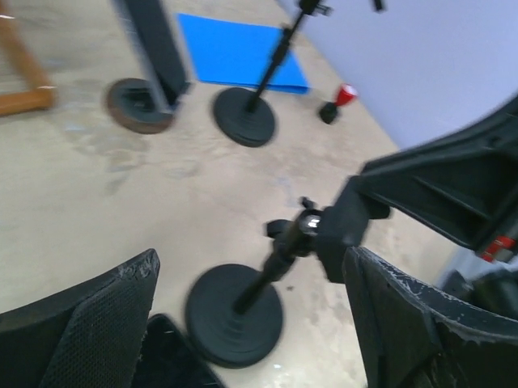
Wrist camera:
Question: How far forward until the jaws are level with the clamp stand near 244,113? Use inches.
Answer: About 15 inches, forward only.

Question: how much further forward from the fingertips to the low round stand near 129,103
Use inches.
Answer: About 12 inches.

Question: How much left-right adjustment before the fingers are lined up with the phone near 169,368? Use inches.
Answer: Something like 4 inches to the left.

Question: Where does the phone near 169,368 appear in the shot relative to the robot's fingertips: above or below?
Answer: In the shot, the phone near 169,368 is below the robot's fingertips.

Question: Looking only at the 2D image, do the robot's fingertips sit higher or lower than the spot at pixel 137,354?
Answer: The robot's fingertips are higher in the 2D image.

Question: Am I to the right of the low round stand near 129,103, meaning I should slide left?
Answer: yes

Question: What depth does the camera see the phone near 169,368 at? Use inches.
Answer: About 13 inches.

